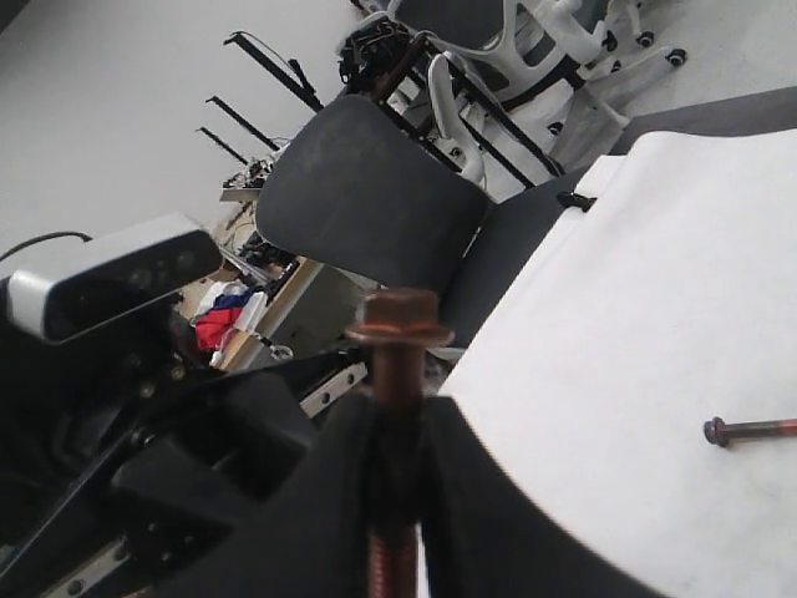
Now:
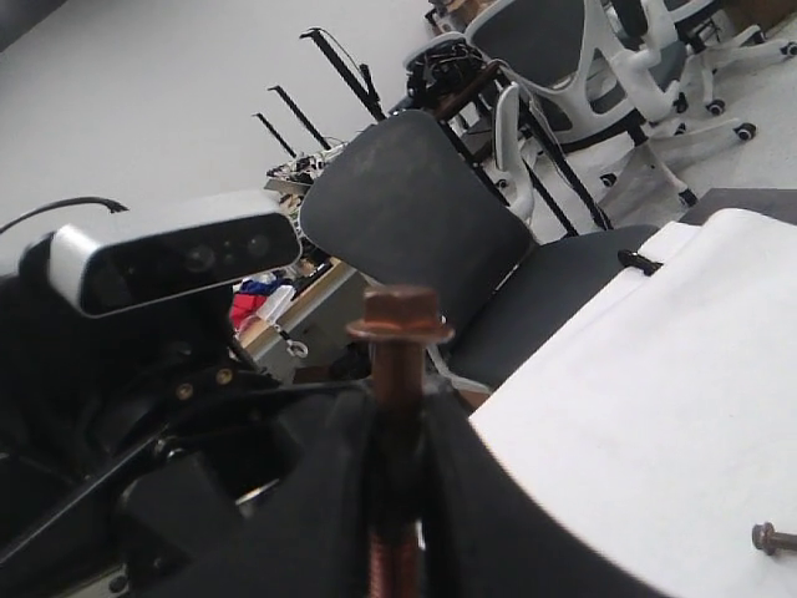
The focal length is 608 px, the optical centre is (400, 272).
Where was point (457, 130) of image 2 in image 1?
[399, 107]
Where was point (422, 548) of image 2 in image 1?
moved
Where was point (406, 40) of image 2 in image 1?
[334, 28]
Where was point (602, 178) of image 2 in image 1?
[549, 128]
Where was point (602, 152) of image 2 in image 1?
[545, 103]
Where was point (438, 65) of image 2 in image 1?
[366, 47]
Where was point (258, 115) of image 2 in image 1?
[201, 129]
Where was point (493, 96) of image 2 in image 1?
[426, 67]
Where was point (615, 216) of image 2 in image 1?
[568, 162]
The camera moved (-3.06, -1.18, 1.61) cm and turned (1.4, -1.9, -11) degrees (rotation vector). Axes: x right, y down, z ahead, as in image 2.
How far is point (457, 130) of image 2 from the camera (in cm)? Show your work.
Match in image 1: (399, 107)
Lens distortion: small
Corrected for the turn = (399, 107) rotated by (-1.4, 1.9, 11) degrees = (449, 127)
Parallax in x = 449 − 457 = -8 px, too small to triangulate
Depth by eye ≈ 230.6 cm
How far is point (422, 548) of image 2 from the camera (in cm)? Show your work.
Match in image 1: it moved, so can't triangulate
Depth by eye ≈ 11.1 cm
